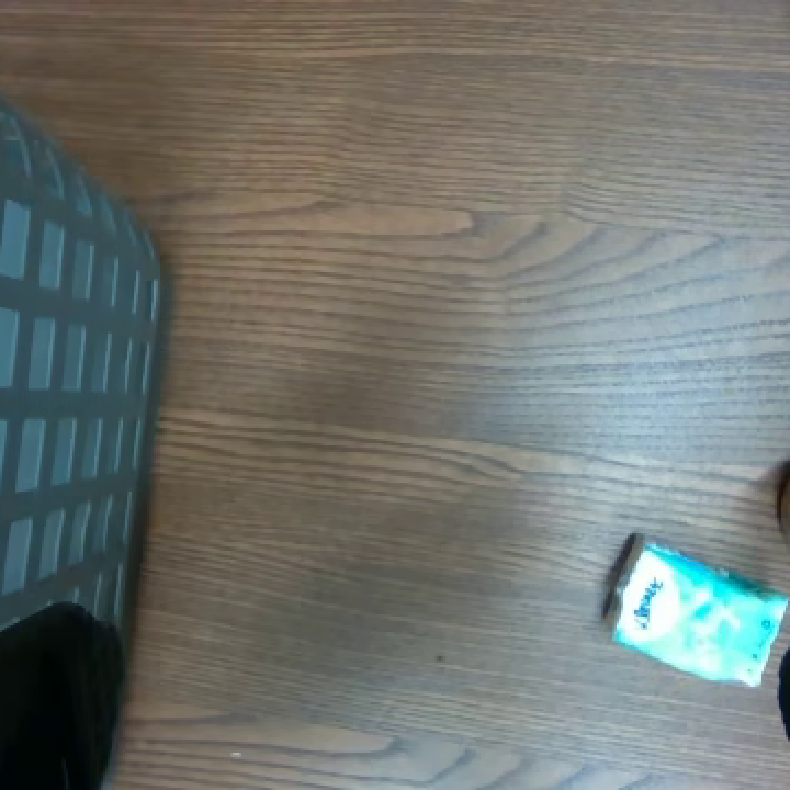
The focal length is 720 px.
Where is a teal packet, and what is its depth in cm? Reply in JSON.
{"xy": [692, 615], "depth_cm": 34.3}
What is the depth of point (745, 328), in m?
0.372
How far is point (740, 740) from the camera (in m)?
0.367
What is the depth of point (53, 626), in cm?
8.7
